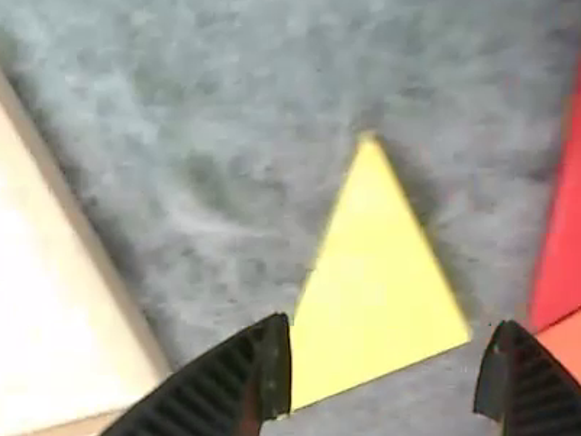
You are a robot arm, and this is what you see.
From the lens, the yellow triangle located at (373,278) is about 177 mm away.
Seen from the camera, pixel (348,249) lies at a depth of 174 mm.
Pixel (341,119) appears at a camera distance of 166 mm.
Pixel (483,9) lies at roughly 151 mm from the camera.
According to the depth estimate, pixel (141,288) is 194 mm from the camera.
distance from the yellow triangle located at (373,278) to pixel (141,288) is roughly 68 mm
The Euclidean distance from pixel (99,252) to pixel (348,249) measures 68 mm.
